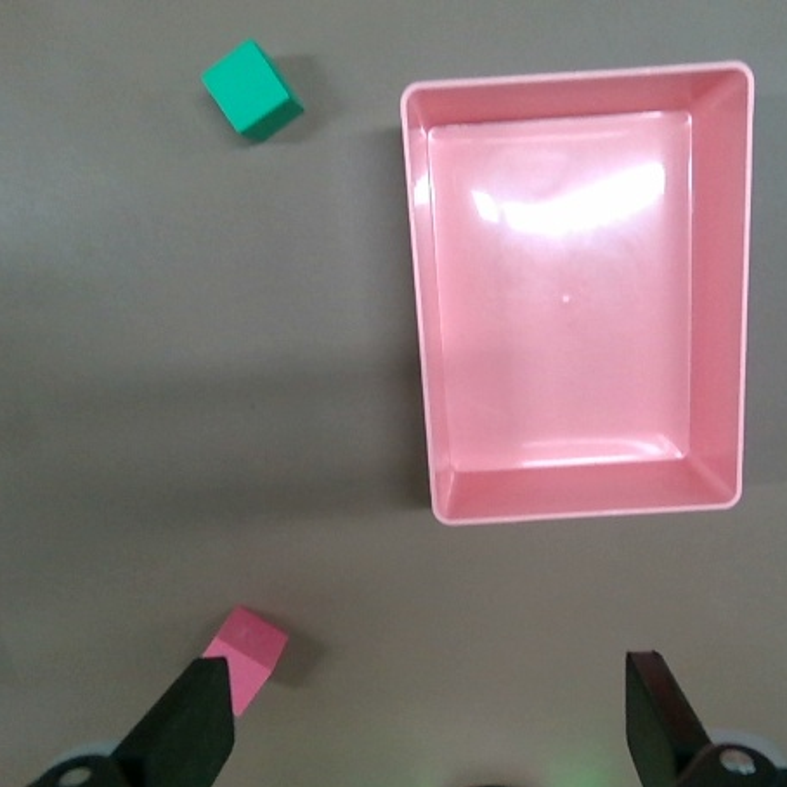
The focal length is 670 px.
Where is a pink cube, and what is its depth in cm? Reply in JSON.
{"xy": [252, 645], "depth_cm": 61.8}
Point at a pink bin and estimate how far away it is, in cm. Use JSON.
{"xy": [579, 200], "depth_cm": 55.9}
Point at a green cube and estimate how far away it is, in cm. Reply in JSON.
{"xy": [248, 87], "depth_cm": 49.5}
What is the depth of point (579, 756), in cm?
69.4
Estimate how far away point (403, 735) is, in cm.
68.9
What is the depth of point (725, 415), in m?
0.528
